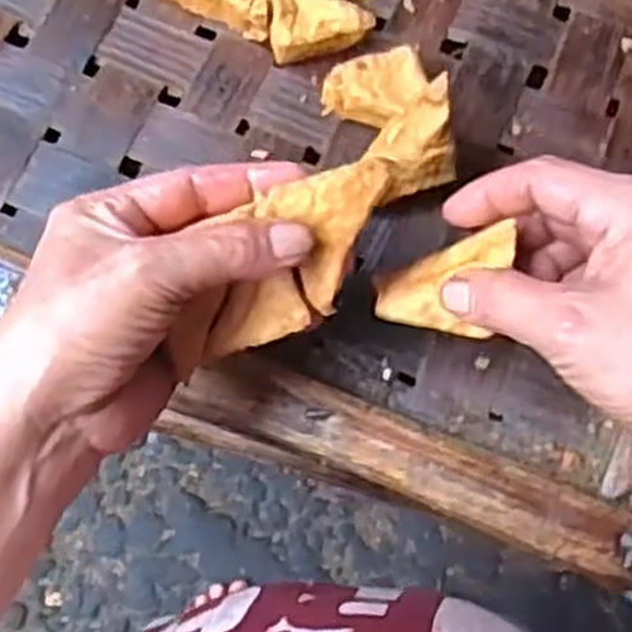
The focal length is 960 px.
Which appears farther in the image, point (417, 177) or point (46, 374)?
point (417, 177)

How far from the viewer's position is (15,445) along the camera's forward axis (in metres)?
0.336

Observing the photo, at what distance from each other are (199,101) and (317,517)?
91.3 centimetres

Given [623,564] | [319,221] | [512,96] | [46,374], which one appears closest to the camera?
[46,374]

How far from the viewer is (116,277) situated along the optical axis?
34.0 cm

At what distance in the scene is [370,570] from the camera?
1.308 metres

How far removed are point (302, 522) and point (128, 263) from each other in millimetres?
1024

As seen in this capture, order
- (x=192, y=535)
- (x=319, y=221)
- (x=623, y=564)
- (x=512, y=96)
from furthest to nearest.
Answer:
(x=192, y=535) → (x=512, y=96) → (x=623, y=564) → (x=319, y=221)

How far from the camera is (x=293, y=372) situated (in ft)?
1.487

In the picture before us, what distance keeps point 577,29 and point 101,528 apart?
1009mm

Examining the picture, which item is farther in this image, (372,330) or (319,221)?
(372,330)

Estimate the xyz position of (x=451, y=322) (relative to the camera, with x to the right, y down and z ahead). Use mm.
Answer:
(57, 3, 400)

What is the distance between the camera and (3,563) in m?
0.347

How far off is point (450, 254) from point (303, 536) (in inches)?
38.04

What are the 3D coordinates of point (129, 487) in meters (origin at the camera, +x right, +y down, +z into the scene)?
(-0.253, 0.232, 1.320)

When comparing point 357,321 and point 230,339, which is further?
point 357,321

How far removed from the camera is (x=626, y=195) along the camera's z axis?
344mm

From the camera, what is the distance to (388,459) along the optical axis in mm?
440

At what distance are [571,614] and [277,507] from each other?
41.6cm

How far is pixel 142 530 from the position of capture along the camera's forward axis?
1.302 meters

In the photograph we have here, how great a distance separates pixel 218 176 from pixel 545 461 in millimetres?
198

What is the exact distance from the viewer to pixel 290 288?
38.9 centimetres

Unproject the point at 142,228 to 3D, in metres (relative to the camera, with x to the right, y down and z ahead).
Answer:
(-0.069, -0.035, 0.382)
